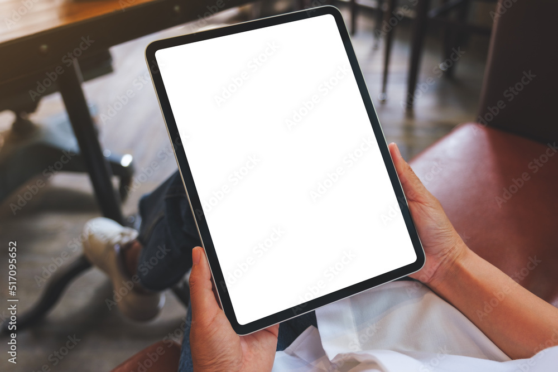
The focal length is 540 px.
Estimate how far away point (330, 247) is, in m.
0.452
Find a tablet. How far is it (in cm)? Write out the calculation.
Pixel: (284, 164)
Edge pixels: (232, 26), (333, 300)
Apparent size = √((333 − 232)² + (300 − 26)²) = 292 px
Real size ≈ 24.3 cm
Distance from the camera = focal length × real size ÷ apparent size = 540 × 24.3 ÷ 292 = 44.9 cm
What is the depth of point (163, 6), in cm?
67.7
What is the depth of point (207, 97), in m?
0.438
